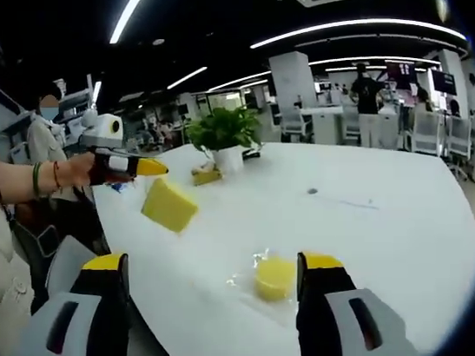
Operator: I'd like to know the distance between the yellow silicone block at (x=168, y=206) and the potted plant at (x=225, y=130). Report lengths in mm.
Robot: 585 mm
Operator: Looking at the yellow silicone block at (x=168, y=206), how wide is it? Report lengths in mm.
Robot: 82 mm
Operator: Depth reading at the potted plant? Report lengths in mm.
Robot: 806 mm
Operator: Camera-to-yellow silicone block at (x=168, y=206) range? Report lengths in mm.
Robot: 295 mm
